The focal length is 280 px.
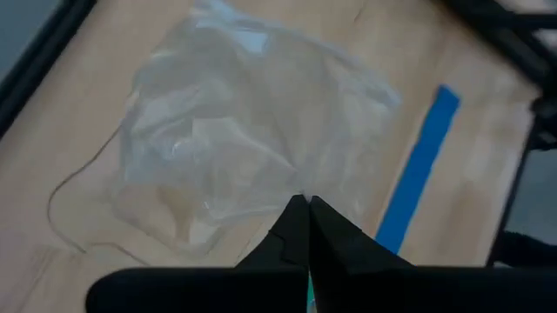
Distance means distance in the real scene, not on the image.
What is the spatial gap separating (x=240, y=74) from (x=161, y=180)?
0.552 ft

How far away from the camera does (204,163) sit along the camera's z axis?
1.149 feet

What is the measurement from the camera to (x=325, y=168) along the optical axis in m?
0.406

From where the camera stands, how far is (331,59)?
1.364 ft

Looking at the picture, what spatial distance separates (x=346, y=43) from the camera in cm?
42.4

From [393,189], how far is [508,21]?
36.2cm

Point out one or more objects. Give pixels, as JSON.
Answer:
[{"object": "clear plastic bag", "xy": [252, 130]}]

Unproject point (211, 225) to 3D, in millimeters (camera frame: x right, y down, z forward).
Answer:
(-86, 84, 355)

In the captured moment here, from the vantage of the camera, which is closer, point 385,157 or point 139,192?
point 139,192

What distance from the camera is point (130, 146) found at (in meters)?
0.328

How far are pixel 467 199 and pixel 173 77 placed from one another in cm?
51.2

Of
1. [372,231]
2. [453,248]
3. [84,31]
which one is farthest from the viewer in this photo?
[453,248]

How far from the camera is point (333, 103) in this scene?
16.26 inches

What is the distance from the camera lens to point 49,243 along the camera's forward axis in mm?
301

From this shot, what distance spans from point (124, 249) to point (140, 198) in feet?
0.197

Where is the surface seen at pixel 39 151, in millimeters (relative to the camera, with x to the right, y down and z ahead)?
(-260, -8, 302)

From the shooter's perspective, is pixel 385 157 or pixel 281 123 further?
pixel 385 157

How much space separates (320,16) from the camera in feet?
1.354
